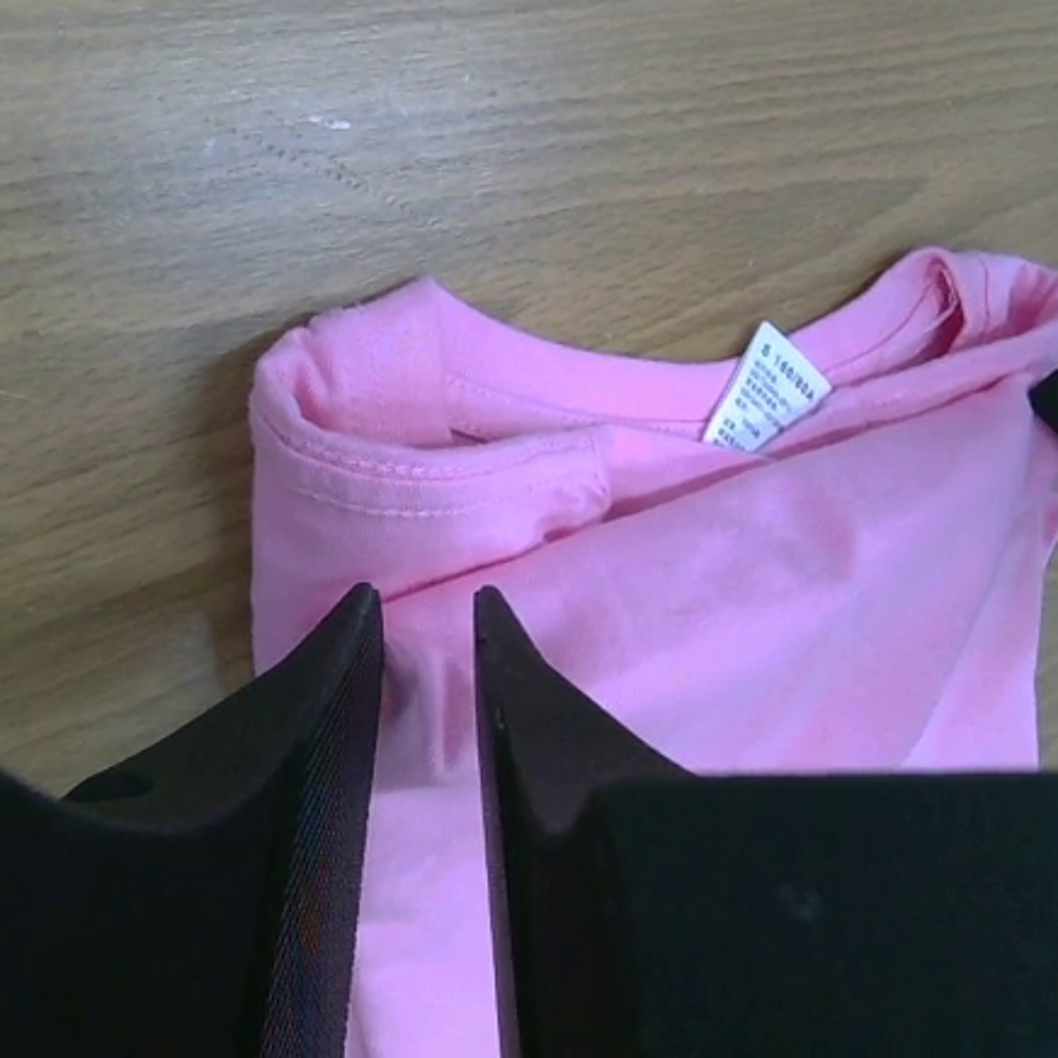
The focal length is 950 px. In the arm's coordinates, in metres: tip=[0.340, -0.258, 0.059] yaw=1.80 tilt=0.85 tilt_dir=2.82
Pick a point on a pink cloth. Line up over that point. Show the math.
Pink cloth: pixel (814, 603)
Where the gripper would land: (371, 579)
Error right in the picture ≈ 0.093 m
Error up in the picture ≈ -0.015 m
Picture right, in the arm's axes = (cos(yaw), sin(yaw)) = (cos(1.80), sin(1.80)) = (-0.227, 0.974)
Picture up, in the arm's axes = (-sin(yaw), cos(yaw)) = (-0.974, -0.227)
Move = error right · picture right + error up · picture up = 0.093 · (-0.227, 0.974) + (-0.015) · (-0.974, -0.227) = (-0.007, 0.094) m
Target = tip + move = (0.340, -0.258) + (-0.007, 0.094) = (0.333, -0.164) m
Length of the move = √((-0.007)² + 0.094²) = 0.094 m
Already lined up (within 0.02 m)? 0.094 ≥ 0.02, so no
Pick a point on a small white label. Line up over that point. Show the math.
Small white label: pixel (777, 384)
Where the gripper would land: (371, 579)
Error right in the picture ≈ 0.117 m
Error up in the picture ≈ 0.028 m
Picture right, in the arm's axes = (cos(yaw), sin(yaw)) = (cos(1.80), sin(1.80)) = (-0.227, 0.974)
Picture up, in the arm's axes = (-sin(yaw), cos(yaw)) = (-0.974, -0.227)
Move = error right · picture right + error up · picture up = 0.117 · (-0.227, 0.974) + 0.028 · (-0.974, -0.227) = (-0.054, 0.108) m
Target = tip + move = (0.340, -0.258) + (-0.054, 0.108) = (0.286, -0.150) m
Length of the move = √((-0.054)² + 0.108²) = 0.121 m
Already lined up (within 0.02 m)? 0.121 ≥ 0.02, so no
